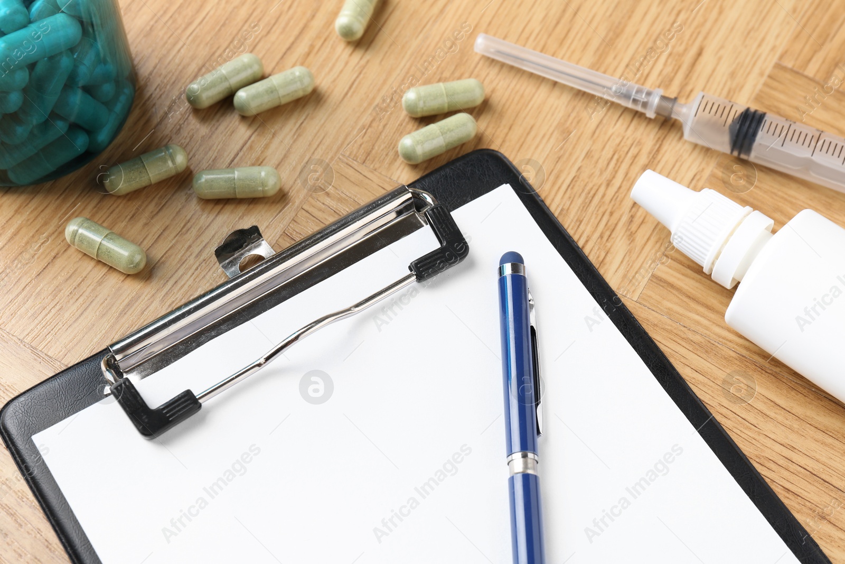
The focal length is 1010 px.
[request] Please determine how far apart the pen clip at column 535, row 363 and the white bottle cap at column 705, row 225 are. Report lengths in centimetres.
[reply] 5.9 cm
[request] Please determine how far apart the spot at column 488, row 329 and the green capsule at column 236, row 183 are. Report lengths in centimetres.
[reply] 8.1 cm
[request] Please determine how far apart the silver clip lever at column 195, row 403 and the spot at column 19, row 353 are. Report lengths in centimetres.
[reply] 5.3 cm
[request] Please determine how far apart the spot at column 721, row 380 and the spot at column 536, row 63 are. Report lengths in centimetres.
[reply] 10.8 cm
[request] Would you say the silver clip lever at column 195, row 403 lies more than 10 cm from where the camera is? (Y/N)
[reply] Y
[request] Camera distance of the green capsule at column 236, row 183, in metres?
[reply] 0.282 m
